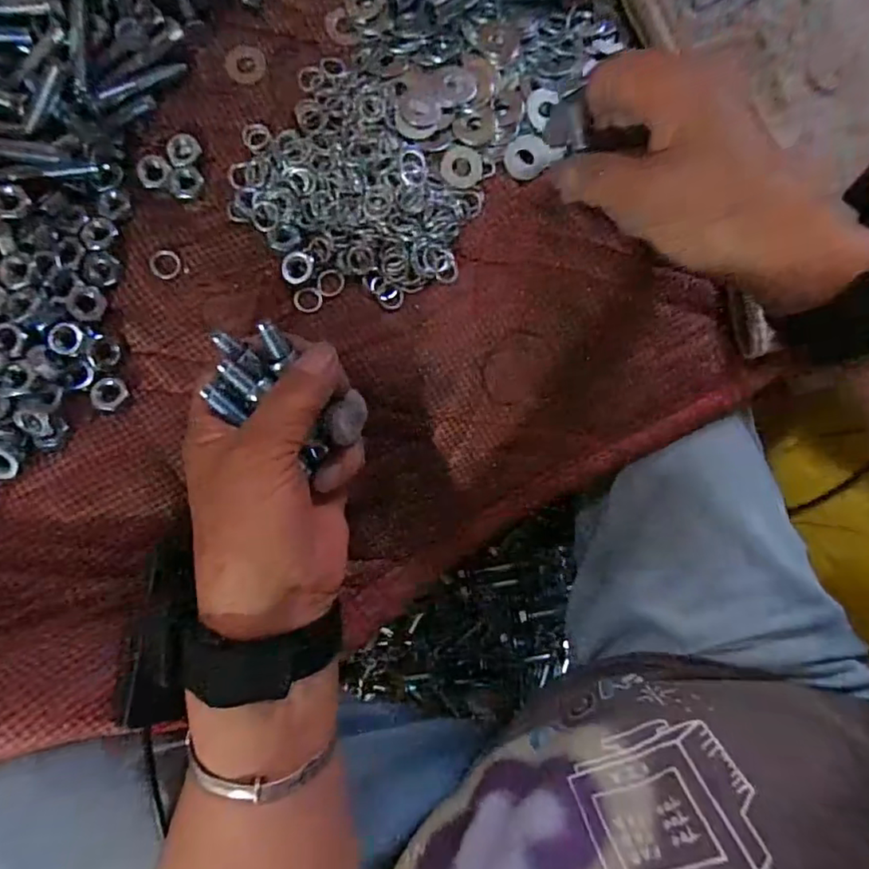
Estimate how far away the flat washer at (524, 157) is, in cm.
28.9
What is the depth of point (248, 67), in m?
0.29
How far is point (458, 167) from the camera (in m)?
0.29
